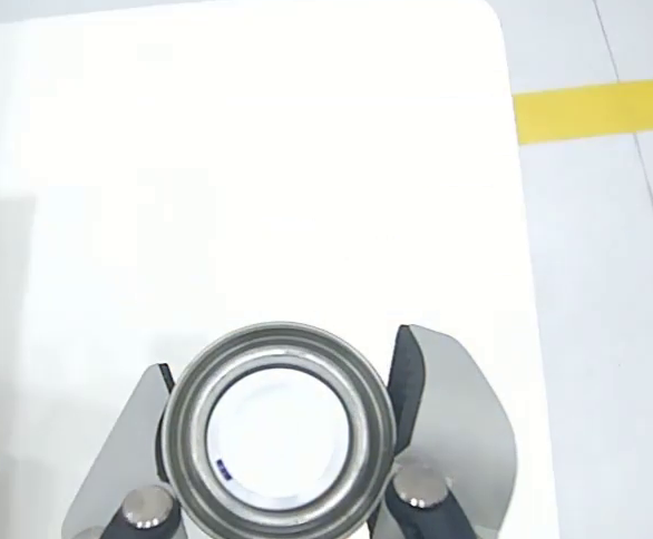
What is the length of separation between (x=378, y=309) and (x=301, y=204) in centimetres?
6.9

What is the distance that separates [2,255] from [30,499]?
0.13m

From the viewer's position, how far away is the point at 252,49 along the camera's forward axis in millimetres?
317

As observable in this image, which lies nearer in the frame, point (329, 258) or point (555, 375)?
point (329, 258)

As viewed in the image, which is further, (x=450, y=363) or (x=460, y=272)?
(x=460, y=272)

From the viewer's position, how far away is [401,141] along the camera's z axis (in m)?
0.30

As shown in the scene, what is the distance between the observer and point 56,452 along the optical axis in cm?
25.0

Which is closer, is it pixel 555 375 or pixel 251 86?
pixel 251 86

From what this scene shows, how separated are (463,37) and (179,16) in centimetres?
16.3

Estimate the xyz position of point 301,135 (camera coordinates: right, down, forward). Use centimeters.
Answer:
(-1.5, -6.9, 30.0)

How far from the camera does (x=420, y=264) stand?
0.28 m

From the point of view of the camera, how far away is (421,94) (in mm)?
306

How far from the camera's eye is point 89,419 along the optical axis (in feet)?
0.84

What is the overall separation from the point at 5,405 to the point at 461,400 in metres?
0.25

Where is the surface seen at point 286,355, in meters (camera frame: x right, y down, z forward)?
(-0.008, 0.018, 0.101)

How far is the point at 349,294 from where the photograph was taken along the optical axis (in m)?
0.27

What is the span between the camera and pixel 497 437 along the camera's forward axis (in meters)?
0.09

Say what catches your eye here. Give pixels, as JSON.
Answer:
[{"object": "gripped tin", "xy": [279, 457]}]
